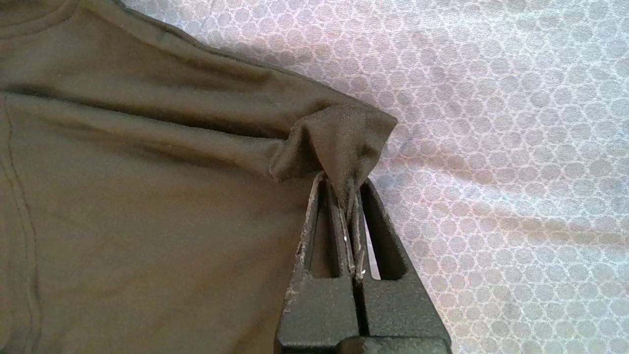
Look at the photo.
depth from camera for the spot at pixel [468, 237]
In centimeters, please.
approximately 14 cm
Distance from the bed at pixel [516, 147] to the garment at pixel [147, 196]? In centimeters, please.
approximately 16 cm
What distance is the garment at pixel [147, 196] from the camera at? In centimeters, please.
approximately 15 cm
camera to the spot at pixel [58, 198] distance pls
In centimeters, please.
approximately 15 cm
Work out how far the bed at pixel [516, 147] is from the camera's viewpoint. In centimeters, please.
approximately 13 cm
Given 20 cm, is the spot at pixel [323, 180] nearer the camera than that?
yep
